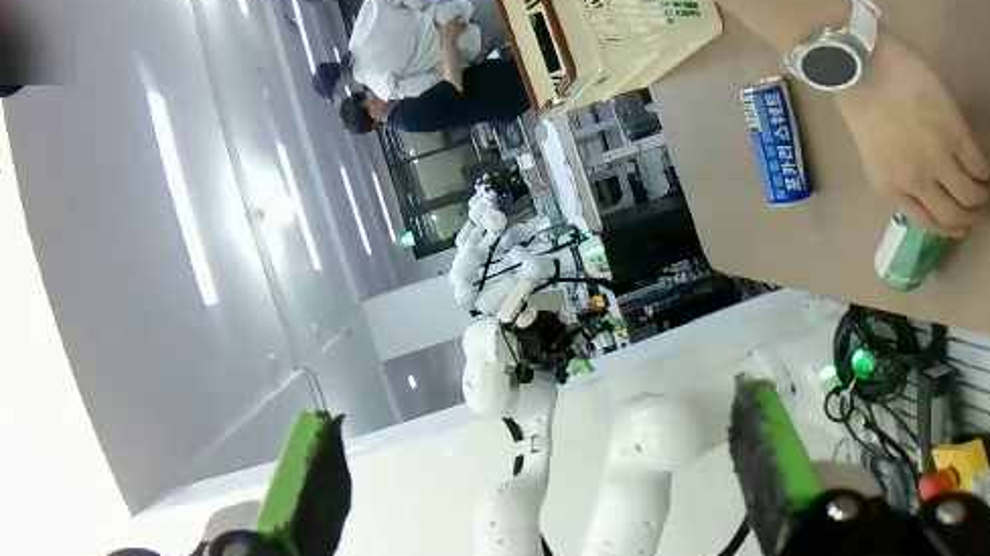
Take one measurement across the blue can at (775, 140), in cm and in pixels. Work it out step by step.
Actual span ≈ 13.5 cm
Opposite edges: (761, 84), (792, 204)
Apparent span = √((792 − 761)² + (204 − 84)²) = 124 px
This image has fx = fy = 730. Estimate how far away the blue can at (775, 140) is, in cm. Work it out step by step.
Distance from the camera = focal length × actual span / apparent span = 730 × 13.5 / 124 = 79.5 cm
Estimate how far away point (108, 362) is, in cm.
211.3
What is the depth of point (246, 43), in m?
4.663
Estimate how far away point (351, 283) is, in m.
5.715
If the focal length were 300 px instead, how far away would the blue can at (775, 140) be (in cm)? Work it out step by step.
Distance from the camera = focal length × actual span / apparent span = 300 × 13.5 / 124 = 32.7 cm
